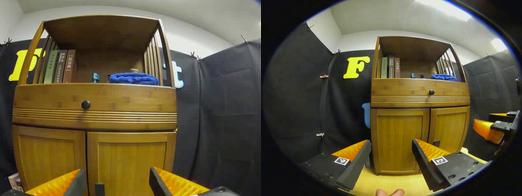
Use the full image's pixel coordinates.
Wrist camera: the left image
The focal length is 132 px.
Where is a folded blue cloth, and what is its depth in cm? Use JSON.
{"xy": [133, 78], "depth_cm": 45.0}
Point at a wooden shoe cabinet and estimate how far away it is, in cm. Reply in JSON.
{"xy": [94, 107], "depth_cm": 36.0}
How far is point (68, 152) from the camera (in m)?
0.345
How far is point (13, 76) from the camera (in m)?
0.846
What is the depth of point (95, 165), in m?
0.342
